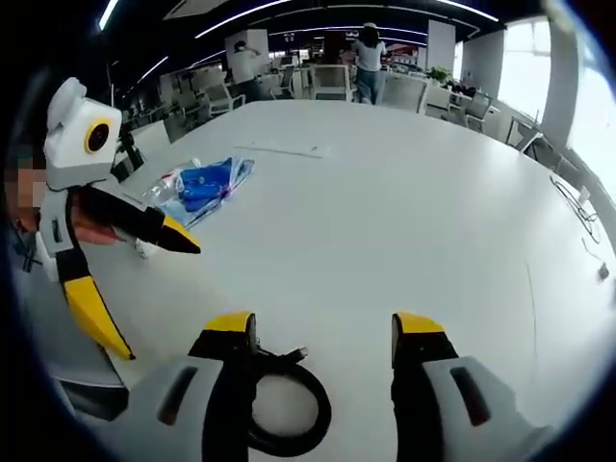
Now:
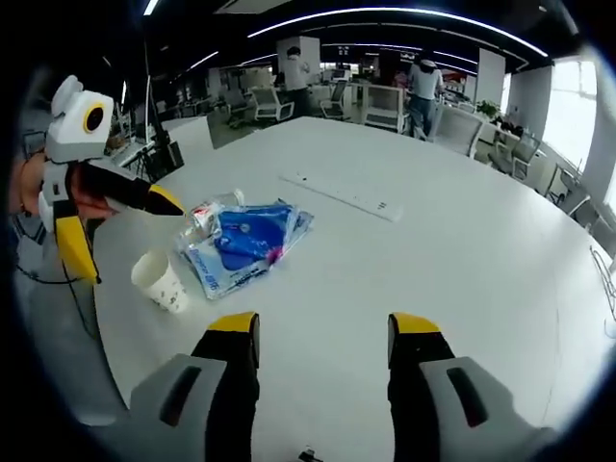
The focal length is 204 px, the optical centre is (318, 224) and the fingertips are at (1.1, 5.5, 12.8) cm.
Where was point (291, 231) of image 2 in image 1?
[235, 172]
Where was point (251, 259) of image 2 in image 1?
[207, 199]
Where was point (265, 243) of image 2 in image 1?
[215, 183]
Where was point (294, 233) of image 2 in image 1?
[239, 176]
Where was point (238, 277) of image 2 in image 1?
[197, 213]
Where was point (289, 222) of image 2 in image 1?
[233, 166]
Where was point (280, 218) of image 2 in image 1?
[226, 163]
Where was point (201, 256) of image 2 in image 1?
[169, 207]
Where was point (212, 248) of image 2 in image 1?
[177, 201]
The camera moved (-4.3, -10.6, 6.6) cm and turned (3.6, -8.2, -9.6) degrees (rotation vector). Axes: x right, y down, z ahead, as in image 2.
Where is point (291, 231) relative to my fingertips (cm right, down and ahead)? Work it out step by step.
Same point in image 1: (235, 172)
Lens distortion: too large to triangulate
Depth ≈ 31.6 cm
Right of the camera = (x − centre x) × depth / focal length = (291 − 318) × 31.6 / 204 = -4.2 cm
Down from the camera = (y − centre y) × depth / focal length = (231 − 224) × 31.6 / 204 = 1.1 cm
From the fingertips = (right, down, depth) − fingertips = (-4.2, 1.1, 31.6) − (1.1, 5.5, 12.8) = (-5.3, -4.4, 18.8) cm
If I closed now, would that point be between the fingertips? no
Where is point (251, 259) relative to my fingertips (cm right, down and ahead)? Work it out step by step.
Same point in image 1: (207, 199)
Lens distortion: too large to triangulate
Depth ≈ 29.6 cm
Right of the camera ≈ -10.1 cm
Down from the camera ≈ 5.3 cm
From the fingertips = (right, down, depth) − fingertips = (-10.1, 5.3, 29.6) − (1.1, 5.5, 12.8) = (-11.2, -0.2, 16.8) cm
If I closed now, would that point be between the fingertips? no
